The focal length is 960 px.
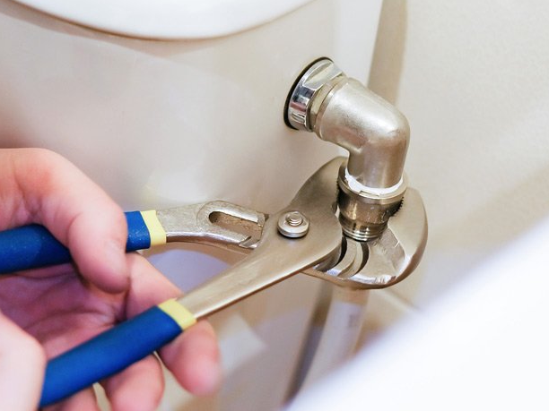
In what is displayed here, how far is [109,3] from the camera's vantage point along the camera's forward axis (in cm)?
36

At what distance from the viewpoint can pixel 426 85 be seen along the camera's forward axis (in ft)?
1.80

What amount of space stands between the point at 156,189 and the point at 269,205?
72 millimetres

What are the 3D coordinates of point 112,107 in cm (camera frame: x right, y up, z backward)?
(-7, 4, -40)

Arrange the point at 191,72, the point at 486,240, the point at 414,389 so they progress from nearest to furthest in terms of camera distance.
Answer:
the point at 414,389, the point at 191,72, the point at 486,240

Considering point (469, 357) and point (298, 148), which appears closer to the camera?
point (469, 357)

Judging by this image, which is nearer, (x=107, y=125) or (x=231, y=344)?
(x=107, y=125)

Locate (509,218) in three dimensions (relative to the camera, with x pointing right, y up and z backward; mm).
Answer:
(131, -7, -553)

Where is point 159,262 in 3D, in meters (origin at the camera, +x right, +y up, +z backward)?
(-0.06, -0.03, -0.49)

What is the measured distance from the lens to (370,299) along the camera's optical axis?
0.63 meters

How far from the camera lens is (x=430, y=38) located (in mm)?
532

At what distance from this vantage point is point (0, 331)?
0.91 feet

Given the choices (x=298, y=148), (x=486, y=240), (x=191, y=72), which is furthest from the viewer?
(x=486, y=240)

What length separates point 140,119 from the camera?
1.32ft

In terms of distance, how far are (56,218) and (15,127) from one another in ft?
0.23

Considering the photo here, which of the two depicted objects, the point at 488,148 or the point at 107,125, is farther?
the point at 488,148

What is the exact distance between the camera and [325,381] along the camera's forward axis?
24 cm

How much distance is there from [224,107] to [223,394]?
22 centimetres

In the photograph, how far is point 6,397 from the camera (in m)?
0.26

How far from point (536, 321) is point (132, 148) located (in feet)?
0.67

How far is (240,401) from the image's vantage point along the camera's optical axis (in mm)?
589

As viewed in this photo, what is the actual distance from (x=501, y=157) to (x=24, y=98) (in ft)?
0.87

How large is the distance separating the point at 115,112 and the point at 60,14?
5 cm
